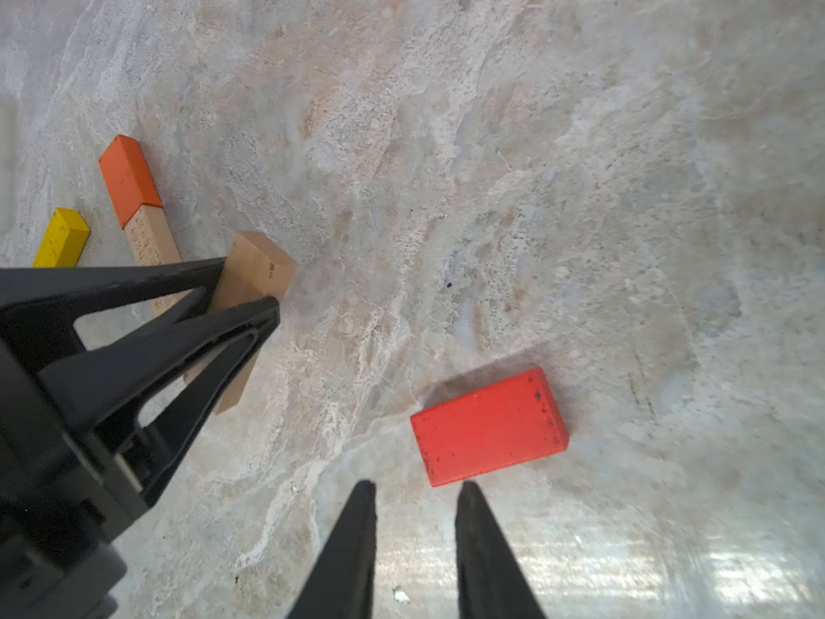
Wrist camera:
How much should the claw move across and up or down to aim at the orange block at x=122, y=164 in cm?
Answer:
21.3 to the left; 2.0 up
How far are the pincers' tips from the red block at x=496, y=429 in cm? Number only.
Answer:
8.0
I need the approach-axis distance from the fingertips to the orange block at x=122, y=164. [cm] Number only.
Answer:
22.8
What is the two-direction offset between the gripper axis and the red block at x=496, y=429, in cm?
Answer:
3.1 to the right; 4.2 down
